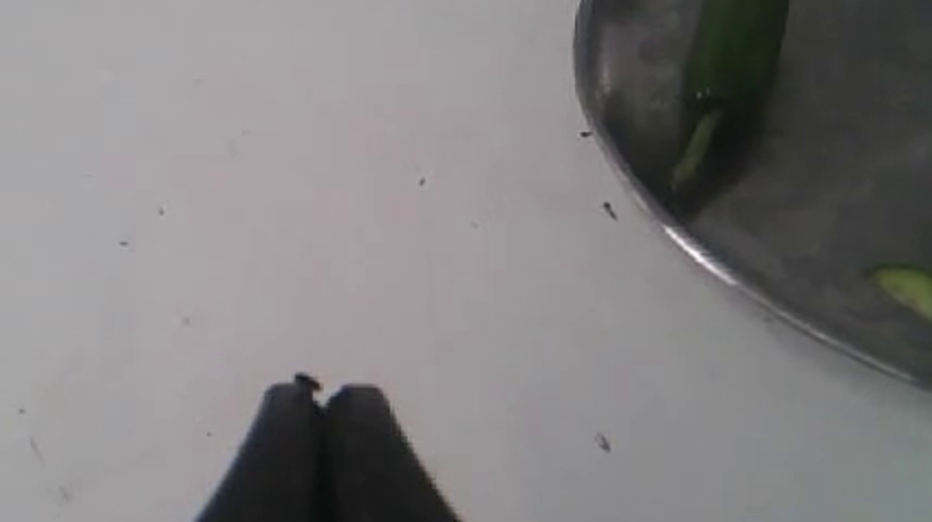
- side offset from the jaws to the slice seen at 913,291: 14.8 centimeters to the right
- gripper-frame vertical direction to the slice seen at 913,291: down
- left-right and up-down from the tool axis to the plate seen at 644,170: 9.4 centimeters to the right, then 3.6 centimeters down
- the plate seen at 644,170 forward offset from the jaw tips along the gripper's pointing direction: 18.9 centimeters
